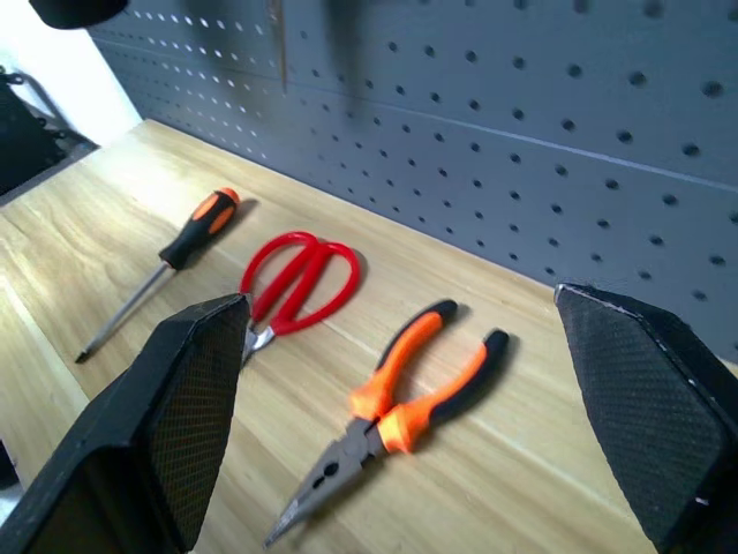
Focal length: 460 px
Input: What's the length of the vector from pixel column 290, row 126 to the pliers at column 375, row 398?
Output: Straight line: 234 millimetres.
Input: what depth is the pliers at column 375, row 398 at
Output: The depth is 243 millimetres.
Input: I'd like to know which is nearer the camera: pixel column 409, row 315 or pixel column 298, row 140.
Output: Pixel column 409, row 315 is nearer.
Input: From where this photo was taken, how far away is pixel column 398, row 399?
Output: About 255 millimetres.
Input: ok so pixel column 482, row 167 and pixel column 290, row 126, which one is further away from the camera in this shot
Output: Pixel column 290, row 126 is farther.
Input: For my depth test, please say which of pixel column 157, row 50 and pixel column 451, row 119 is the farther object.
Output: That's pixel column 157, row 50.
